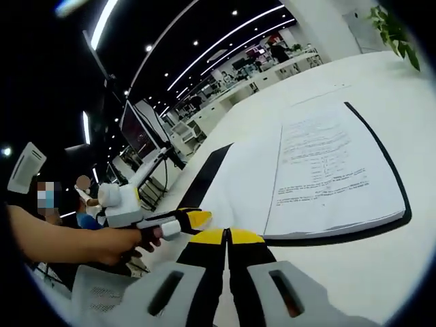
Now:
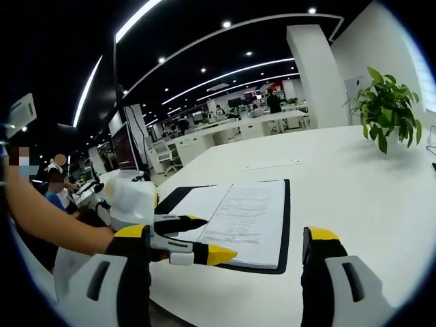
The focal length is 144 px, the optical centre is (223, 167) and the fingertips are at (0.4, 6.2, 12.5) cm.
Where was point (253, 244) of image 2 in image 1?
[365, 188]
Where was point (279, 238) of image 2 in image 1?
[388, 167]
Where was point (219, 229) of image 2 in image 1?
[298, 182]
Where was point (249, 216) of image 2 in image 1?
[333, 151]
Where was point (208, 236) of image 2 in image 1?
[285, 198]
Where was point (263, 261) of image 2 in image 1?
[390, 208]
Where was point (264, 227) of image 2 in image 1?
[363, 157]
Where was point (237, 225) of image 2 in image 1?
[323, 168]
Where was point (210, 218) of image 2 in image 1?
[276, 170]
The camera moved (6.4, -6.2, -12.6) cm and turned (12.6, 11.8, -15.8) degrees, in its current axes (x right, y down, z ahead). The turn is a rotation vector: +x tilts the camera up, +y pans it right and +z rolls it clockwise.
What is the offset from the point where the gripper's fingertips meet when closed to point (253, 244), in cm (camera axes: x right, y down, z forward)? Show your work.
Same point in image 1: (365, 188)
Lens distortion: too large to triangulate
Depth ≈ 24.4 cm
Right of the camera ≈ 5.8 cm
Down from the camera ≈ 15.0 cm
From the fingertips = (right, down, depth) − fingertips = (5.8, 15.0, 24.4) − (0.4, 6.2, 12.5) = (5.4, 8.8, 11.9) cm
Between the fingers? no
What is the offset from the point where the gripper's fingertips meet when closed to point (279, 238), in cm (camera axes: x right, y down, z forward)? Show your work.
Same point in image 1: (388, 167)
Lens distortion: too large to triangulate
Depth ≈ 23.9 cm
Right of the camera ≈ 10.8 cm
Down from the camera ≈ 13.7 cm
From the fingertips = (right, down, depth) − fingertips = (10.8, 13.7, 23.9) − (0.4, 6.2, 12.5) = (10.4, 7.5, 11.4) cm
Between the fingers? no
